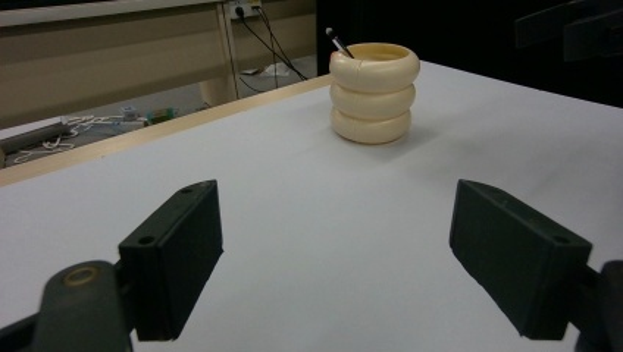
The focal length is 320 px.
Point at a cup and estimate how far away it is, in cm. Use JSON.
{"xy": [372, 87], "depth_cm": 34.3}
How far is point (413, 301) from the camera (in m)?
0.218
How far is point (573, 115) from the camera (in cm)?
45.2
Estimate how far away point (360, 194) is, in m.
0.314
